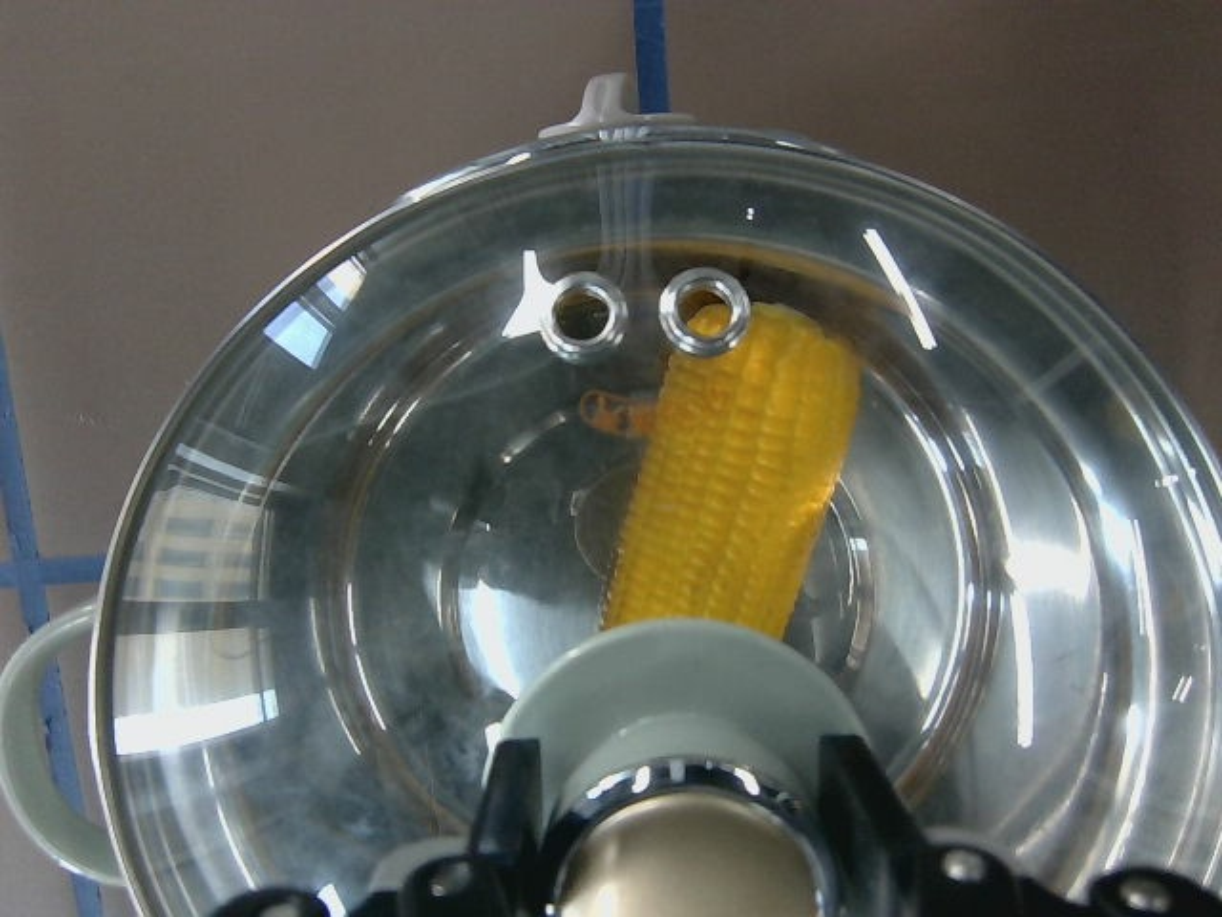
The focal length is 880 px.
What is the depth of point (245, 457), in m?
0.19
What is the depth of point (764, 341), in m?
0.21
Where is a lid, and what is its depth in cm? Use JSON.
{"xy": [367, 535], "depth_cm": 25.1}
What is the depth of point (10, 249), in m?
0.30
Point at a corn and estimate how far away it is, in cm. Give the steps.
Position in the image: (753, 421)
Edges: (647, 452), (827, 503)
Size in pixels = sqrt((827 - 647)^2 + (503 - 452)^2) = 187 px
Actual size ≈ 4.7 cm
Distance = focal length * actual size / size in pixels = 880 * 4.7 / 187 = 22.1 cm
